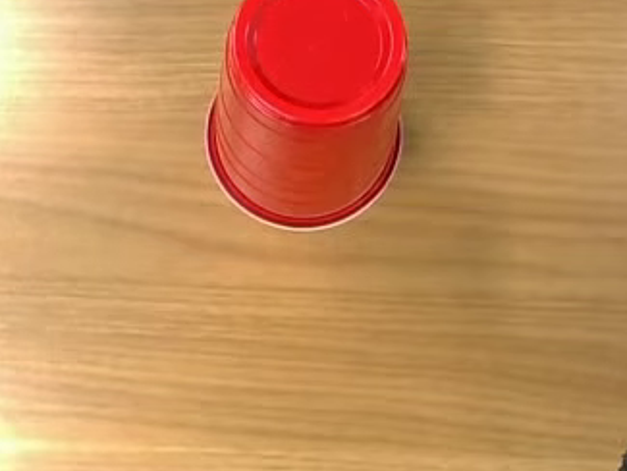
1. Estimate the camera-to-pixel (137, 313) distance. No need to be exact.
Roughly 35 centimetres.
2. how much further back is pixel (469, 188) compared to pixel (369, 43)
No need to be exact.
11 centimetres, approximately.
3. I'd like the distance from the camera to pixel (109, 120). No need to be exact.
It's about 37 centimetres away.
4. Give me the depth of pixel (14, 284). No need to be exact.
Close to 35 centimetres.
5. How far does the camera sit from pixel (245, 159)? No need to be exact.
31 centimetres, roughly.
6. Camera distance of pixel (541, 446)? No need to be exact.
I'd say 35 centimetres.
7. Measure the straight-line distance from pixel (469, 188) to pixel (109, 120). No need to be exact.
About 18 centimetres.
